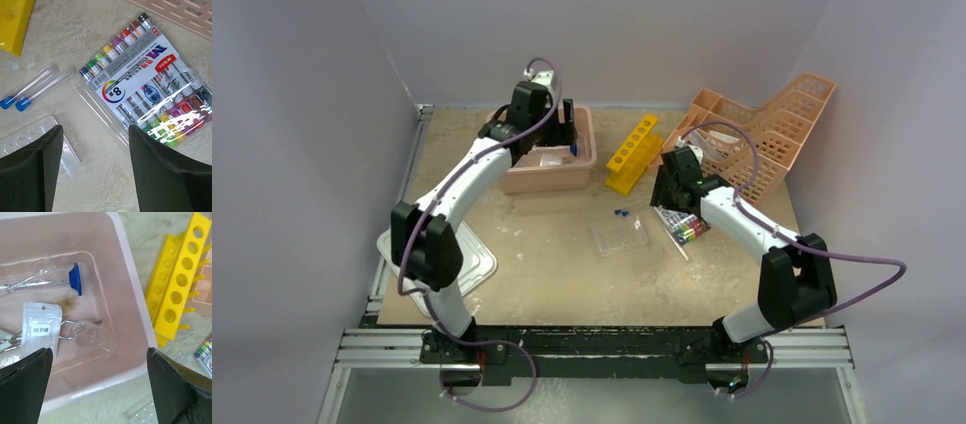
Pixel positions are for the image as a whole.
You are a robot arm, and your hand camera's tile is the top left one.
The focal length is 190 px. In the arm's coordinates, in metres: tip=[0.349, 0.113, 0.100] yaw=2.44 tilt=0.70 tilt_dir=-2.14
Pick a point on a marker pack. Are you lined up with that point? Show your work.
Marker pack: at (153, 80)
Where the gripper would land if lowered straight down: (103, 109)
Error right in the picture: about 0.055 m
Error up in the picture: about 0.033 m
Picture right, in the arm's axes = (cos(yaw), sin(yaw)) = (cos(2.44), sin(2.44)) = (-0.764, 0.645)
Picture up, in the arm's axes = (-sin(yaw), cos(yaw)) = (-0.645, -0.764)
Move = error right * picture right + error up * picture up = 0.055 * (-0.764, 0.645) + 0.033 * (-0.645, -0.764) = (-0.063, 0.010) m
Target = tip + move = (0.349, 0.113) + (-0.063, 0.010) = (0.286, 0.123) m
Distance to move = sqrt((-0.063)^2 + 0.010^2) = 0.064 m
Lined up (within 0.02 m)? 0.064 >= 0.02, so no
